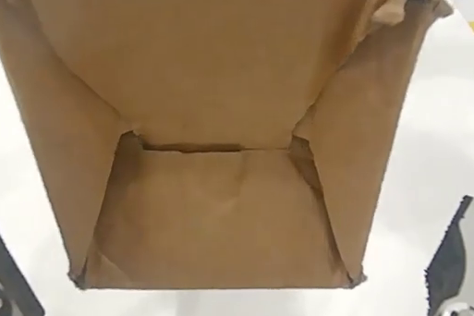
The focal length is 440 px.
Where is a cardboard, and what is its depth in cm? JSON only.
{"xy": [208, 79], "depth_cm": 8.6}
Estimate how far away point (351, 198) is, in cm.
10.5
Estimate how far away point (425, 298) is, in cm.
31.4
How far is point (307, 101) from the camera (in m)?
0.090
